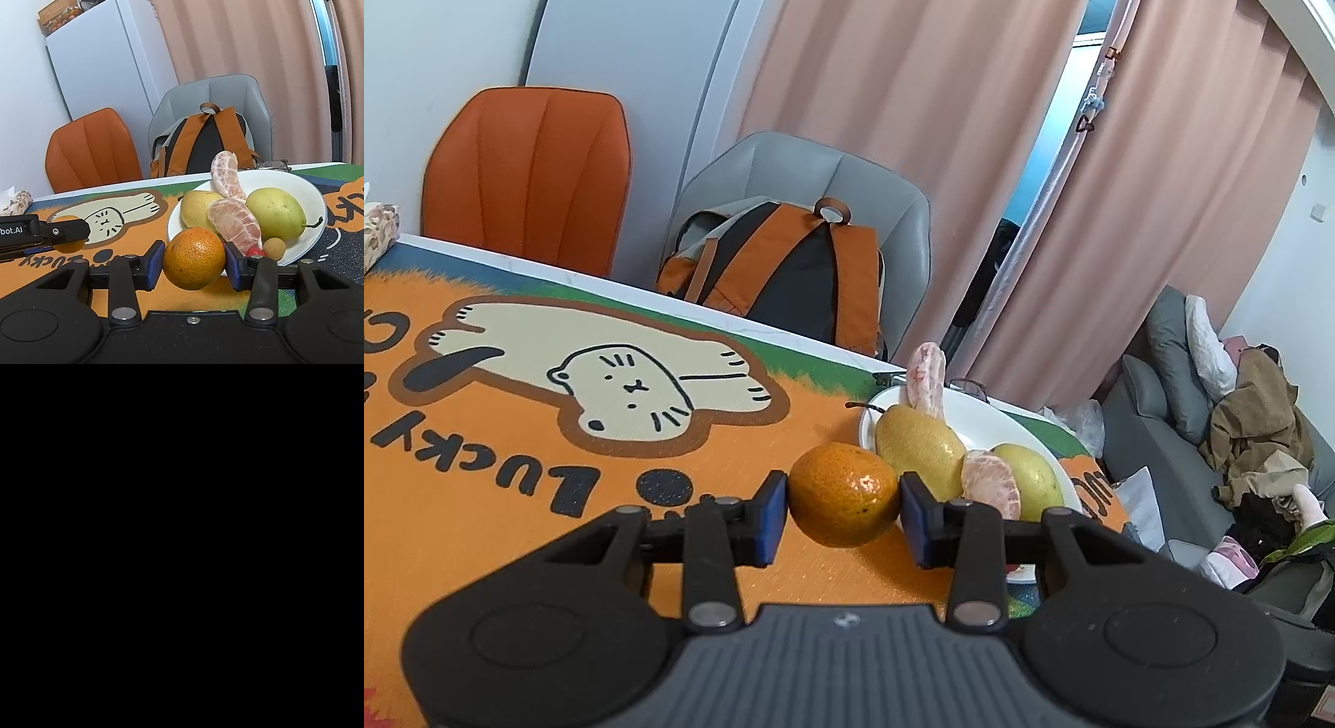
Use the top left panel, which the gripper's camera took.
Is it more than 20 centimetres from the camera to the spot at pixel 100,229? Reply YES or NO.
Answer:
YES
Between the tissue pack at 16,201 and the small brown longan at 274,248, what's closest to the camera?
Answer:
the small brown longan
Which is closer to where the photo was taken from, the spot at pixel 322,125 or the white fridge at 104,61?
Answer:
the white fridge at 104,61
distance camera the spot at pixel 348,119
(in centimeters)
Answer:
120.8 centimetres
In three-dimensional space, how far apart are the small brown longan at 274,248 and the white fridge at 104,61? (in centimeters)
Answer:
113.3 centimetres
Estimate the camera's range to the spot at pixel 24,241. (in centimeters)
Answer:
11.9 centimetres
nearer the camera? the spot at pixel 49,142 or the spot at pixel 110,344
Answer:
the spot at pixel 110,344
